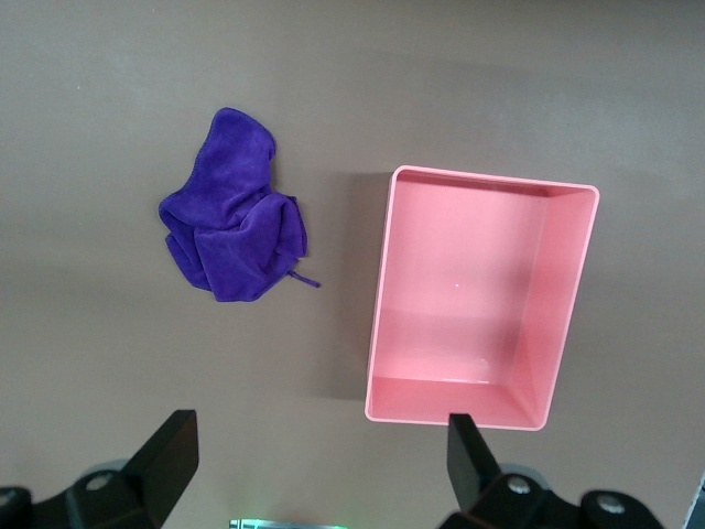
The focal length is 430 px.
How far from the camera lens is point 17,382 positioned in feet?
2.04

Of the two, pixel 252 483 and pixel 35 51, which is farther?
pixel 252 483

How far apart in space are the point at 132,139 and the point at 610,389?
30.78 inches

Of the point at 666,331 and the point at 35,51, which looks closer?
the point at 35,51

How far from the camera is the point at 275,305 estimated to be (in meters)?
0.61

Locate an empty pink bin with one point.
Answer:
(380, 310)

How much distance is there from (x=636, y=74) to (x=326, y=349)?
1.824 ft

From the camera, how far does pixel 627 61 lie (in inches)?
21.37

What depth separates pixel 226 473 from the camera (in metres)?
0.67

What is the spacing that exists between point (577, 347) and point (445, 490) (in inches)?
12.40

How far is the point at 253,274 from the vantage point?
566 millimetres

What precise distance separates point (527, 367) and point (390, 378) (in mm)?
197

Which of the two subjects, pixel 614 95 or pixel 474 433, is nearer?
pixel 474 433

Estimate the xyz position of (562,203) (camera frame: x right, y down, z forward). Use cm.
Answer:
(27.0, -8.2, 55.4)

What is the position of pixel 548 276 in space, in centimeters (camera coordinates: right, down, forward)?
(25.9, 1.3, 57.2)

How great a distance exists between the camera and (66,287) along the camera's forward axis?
589 mm

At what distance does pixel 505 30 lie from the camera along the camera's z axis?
52.8cm

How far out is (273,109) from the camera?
54.2cm
